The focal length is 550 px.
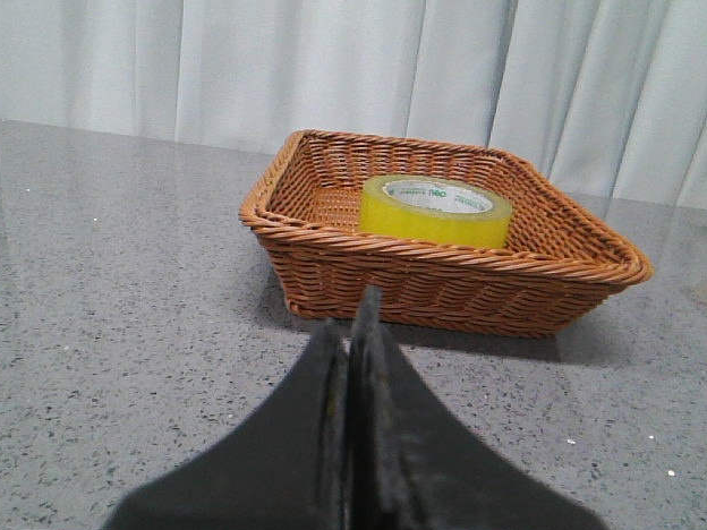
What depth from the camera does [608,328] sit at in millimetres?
388

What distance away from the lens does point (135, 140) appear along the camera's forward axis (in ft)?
2.458

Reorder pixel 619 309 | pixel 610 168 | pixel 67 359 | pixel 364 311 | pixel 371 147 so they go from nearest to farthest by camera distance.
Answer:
pixel 364 311 → pixel 67 359 → pixel 619 309 → pixel 371 147 → pixel 610 168

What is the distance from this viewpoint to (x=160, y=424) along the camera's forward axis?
246mm

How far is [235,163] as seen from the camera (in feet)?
2.305

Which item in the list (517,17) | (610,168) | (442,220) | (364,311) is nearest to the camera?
(364,311)

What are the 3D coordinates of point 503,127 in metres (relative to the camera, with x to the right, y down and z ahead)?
(0.204, -0.187, 0.749)

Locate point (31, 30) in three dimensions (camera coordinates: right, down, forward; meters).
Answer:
(-0.419, -0.306, 0.716)

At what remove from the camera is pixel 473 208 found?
42.2 cm

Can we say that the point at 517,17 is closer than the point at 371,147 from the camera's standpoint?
No

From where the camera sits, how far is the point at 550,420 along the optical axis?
282 mm

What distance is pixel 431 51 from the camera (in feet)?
2.334

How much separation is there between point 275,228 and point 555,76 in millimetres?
578

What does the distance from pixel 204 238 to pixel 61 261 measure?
0.106 metres

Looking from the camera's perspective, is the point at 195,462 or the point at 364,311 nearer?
the point at 195,462

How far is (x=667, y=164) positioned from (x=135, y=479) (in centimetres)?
79.3

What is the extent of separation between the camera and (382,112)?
750 millimetres

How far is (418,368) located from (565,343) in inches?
4.38

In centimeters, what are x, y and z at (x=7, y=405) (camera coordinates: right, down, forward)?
(-14.9, 6.0, 24.5)

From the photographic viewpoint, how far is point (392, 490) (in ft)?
0.216

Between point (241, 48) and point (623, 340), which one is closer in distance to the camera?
point (623, 340)

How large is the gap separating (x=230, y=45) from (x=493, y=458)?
737 millimetres

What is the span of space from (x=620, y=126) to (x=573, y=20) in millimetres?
163
